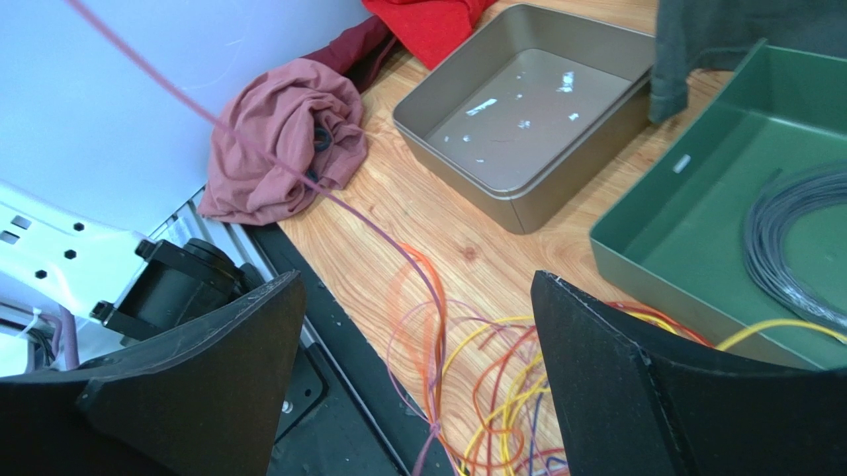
**Is the green tray at (769, 127) currently positioned right of the claw? (Y/N)**
Y.

**How should the gripper move laterally to back off from the grey coil at (798, 194): to the right or to the left?**
Left.

**Say the robot moves its gripper 400 millimetres forward in the direction it's pointing. Would the fingertips end up past where they'd be level with the green tray at (769, 127)? (Y/N)**
Y.

